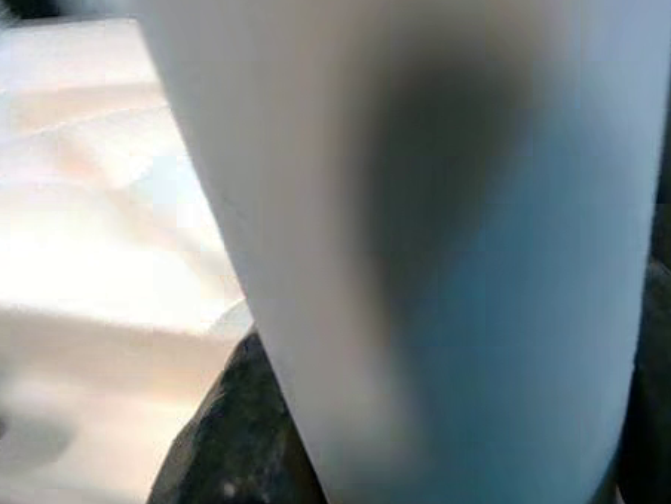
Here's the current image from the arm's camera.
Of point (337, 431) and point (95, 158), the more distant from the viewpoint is point (95, 158).
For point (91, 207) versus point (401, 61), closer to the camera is point (401, 61).
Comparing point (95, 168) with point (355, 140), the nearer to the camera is point (355, 140).
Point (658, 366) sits 6 cm from the camera.
